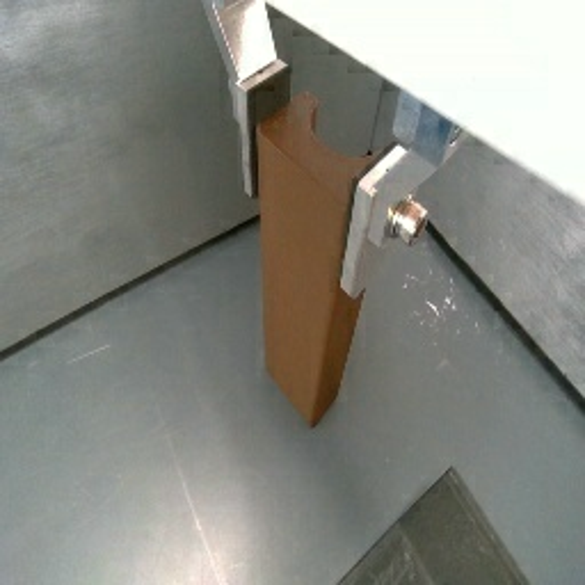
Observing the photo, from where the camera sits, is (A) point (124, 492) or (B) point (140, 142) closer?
(A) point (124, 492)

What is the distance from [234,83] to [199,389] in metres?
0.162

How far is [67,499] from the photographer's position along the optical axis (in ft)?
0.702

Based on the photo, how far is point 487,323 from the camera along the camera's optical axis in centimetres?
28.1

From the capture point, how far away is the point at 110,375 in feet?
0.819

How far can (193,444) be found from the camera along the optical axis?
0.231 meters

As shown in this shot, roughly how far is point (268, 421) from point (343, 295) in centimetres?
10.8

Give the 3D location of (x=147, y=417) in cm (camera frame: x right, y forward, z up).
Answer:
(-9.2, 23.8, -6.1)

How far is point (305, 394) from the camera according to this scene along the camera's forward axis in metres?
0.222

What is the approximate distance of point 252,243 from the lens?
0.308 metres

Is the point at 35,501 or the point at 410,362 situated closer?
the point at 35,501

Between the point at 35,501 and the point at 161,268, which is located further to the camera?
the point at 161,268

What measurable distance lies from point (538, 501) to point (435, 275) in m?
0.138

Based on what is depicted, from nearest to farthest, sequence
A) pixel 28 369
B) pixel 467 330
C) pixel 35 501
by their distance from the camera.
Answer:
pixel 35 501 → pixel 28 369 → pixel 467 330

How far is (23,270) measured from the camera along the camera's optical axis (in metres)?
0.248

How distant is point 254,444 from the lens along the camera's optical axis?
23.3 cm

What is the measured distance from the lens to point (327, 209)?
0.422ft

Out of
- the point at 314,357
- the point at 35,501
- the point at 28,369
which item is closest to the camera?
the point at 314,357

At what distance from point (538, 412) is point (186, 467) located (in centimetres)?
24.2

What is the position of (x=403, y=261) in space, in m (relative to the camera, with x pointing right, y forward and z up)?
(0.100, 0.305, 0.021)

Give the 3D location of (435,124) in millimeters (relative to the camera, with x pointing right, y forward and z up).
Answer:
(39, 93, 34)

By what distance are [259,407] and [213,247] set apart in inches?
4.50
